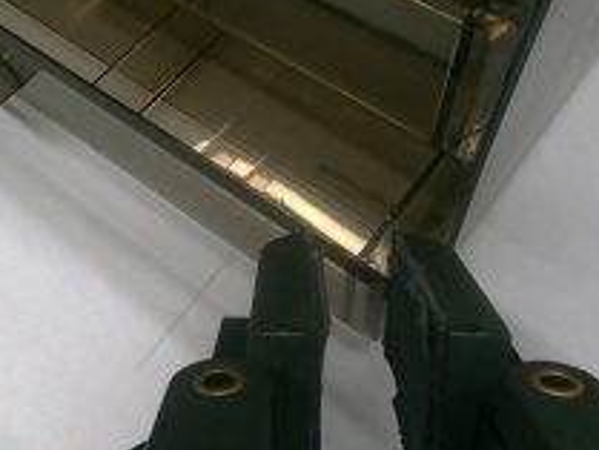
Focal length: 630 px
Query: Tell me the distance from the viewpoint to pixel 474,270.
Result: 13.6 centimeters
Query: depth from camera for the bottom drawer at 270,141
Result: 14.9 centimeters
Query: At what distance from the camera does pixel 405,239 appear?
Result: 9.7 centimeters
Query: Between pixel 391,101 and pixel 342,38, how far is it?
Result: 1.2 centimeters
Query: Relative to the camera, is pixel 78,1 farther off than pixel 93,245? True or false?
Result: True
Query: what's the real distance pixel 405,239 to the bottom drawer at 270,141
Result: 6.1 centimeters
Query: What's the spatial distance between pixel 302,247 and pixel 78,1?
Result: 12.1 centimeters
